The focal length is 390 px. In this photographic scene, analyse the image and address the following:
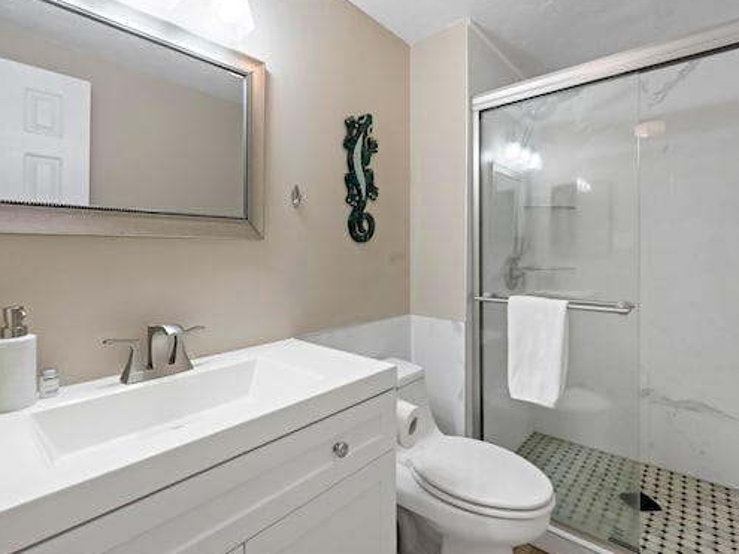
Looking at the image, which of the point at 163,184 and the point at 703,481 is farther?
the point at 703,481

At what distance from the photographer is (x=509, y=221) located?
1.75m

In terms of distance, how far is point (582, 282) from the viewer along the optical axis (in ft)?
5.07

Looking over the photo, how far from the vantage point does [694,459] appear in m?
1.96

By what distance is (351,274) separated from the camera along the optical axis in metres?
1.62

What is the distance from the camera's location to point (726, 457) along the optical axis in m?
1.88

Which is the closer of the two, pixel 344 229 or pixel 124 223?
pixel 124 223

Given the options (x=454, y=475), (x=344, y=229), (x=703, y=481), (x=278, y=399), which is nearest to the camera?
(x=278, y=399)

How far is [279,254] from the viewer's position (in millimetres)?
1360

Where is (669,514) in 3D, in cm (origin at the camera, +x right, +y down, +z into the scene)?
(132, 104, 172)

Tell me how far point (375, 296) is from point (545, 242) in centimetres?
77

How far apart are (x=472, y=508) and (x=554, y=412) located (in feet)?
2.70

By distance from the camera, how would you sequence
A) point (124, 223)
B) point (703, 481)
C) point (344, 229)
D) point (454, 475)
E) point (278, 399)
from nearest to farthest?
point (278, 399), point (124, 223), point (454, 475), point (344, 229), point (703, 481)

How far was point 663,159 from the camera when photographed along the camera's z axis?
193 cm

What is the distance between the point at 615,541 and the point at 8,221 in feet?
6.96

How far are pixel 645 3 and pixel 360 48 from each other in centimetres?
118

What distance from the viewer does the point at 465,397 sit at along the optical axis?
5.80ft

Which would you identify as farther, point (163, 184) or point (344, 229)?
point (344, 229)

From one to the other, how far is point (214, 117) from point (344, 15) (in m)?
0.78

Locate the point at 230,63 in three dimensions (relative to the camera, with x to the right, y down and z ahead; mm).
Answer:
(-426, -660, 1184)

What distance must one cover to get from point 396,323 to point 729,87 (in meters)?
1.95

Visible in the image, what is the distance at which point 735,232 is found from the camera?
179 centimetres

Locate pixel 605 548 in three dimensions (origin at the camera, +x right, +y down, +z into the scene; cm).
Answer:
(89, 101, 147)
